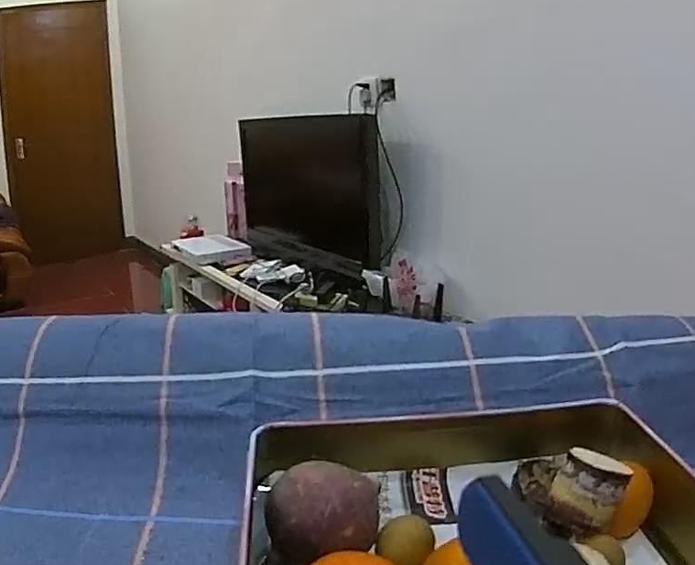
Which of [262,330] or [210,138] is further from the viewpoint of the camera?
[210,138]

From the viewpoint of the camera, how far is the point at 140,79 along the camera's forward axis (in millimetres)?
3592

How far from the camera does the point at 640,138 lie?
1.04 m

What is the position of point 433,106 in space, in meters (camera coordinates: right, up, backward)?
(0.255, 0.488, -1.515)

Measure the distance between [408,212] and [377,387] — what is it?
4.595 feet

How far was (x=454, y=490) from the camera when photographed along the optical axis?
0.28m

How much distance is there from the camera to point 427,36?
4.845 ft

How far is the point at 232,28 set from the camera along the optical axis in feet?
7.82

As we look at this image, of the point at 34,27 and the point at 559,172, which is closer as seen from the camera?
the point at 559,172

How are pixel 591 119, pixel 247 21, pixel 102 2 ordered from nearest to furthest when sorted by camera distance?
pixel 591 119 < pixel 247 21 < pixel 102 2

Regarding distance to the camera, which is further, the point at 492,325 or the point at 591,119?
the point at 591,119

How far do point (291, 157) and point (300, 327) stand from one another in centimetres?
159.0

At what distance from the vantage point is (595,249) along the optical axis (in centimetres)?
118.4

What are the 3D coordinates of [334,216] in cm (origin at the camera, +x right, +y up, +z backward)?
(-3.7, 20.3, -173.1)

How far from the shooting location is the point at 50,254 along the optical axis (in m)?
3.90

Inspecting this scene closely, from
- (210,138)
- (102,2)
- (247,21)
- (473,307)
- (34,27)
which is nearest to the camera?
(473,307)

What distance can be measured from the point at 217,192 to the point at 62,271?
1.72 m

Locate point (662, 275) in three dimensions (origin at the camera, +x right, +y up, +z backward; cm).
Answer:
(66.9, 2.6, -104.6)

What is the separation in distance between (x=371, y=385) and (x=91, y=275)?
376.5 cm

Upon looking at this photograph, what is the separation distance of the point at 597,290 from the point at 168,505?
1151mm

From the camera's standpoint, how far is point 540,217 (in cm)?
129.3

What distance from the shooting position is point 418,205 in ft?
5.37

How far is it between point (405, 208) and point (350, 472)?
4.939 ft
